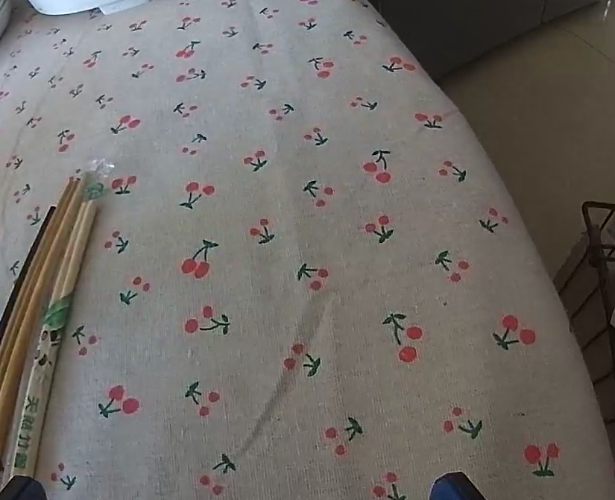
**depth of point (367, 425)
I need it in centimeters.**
14.4 cm

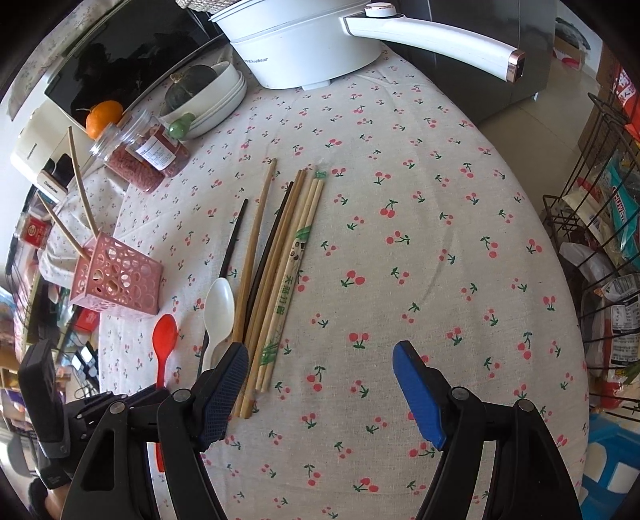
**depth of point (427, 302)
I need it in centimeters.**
15.8 cm

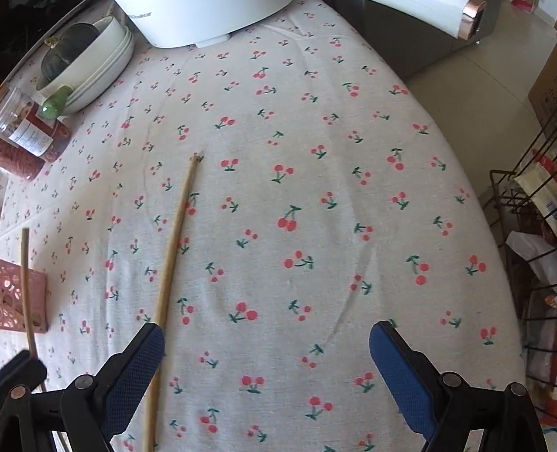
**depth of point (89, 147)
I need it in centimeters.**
24.9 cm

